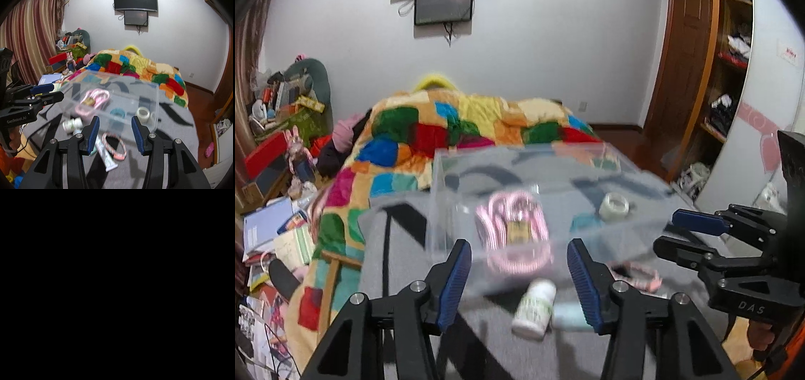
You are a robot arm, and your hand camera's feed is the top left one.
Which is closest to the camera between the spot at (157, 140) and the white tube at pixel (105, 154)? the spot at (157, 140)
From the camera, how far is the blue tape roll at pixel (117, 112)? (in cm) 23.7 cm
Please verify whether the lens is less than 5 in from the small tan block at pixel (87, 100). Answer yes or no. no
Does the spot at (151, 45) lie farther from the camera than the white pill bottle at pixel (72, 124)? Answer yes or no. yes
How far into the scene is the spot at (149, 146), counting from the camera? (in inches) 2.6 in
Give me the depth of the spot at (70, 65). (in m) 1.042 m
